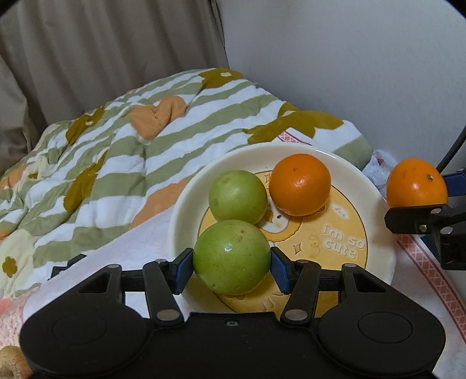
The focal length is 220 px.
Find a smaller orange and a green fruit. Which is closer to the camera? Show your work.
Smaller orange: pixel (300, 184), depth ≈ 17.8 cm
Green fruit: pixel (232, 257), depth ≈ 12.1 cm
Compare the depths: 12.1 < 17.8
Answer: green fruit
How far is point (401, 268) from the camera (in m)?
0.161
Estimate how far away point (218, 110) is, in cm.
66.5
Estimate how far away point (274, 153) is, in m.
0.233
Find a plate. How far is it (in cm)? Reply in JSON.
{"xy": [347, 231], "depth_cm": 19.0}
